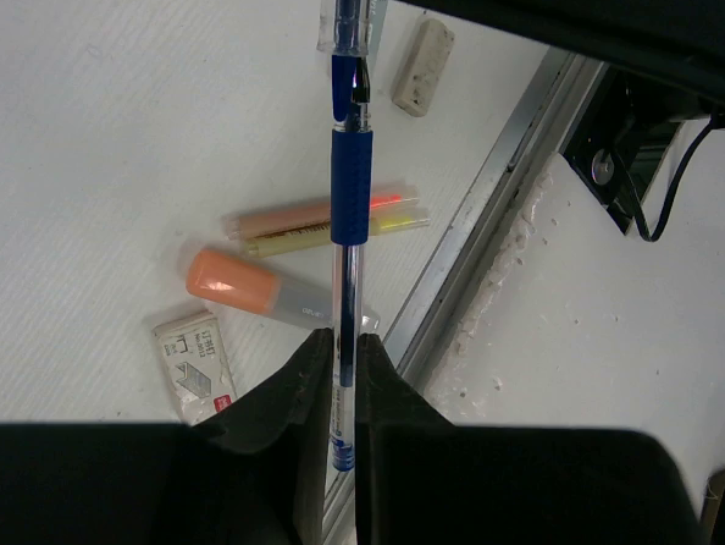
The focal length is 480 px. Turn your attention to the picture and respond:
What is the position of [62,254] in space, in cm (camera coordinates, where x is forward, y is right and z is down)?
(21.4, -13.5, -0.8)

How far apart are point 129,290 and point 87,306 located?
0.020m

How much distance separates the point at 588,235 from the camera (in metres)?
0.404

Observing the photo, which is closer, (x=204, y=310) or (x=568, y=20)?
(x=568, y=20)

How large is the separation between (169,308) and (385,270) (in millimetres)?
131

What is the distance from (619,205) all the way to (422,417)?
40.6 cm

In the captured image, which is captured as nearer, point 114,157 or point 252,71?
point 114,157

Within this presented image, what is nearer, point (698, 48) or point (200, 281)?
point (698, 48)

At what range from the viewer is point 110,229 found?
8.75 inches

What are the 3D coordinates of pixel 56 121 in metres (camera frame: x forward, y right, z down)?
(0.206, -0.132, -0.065)

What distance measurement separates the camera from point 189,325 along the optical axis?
9.21 inches

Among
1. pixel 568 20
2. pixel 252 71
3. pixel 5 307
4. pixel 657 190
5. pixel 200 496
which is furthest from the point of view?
pixel 657 190

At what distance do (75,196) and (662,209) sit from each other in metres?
0.482

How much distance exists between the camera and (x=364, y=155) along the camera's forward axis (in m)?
0.116

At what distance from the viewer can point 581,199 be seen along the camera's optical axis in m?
0.392

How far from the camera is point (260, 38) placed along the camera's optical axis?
0.802 ft

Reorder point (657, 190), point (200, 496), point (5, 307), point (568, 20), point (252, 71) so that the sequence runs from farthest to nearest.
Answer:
1. point (657, 190)
2. point (252, 71)
3. point (5, 307)
4. point (568, 20)
5. point (200, 496)

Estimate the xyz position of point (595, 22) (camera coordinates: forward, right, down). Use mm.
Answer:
(68, 33, -35)

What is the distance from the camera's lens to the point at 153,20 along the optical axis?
21.9 centimetres

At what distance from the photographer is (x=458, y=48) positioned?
30.8cm

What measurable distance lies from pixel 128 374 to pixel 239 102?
5.82 inches

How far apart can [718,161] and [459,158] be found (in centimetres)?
35.4

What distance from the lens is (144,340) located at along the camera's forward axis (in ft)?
0.776
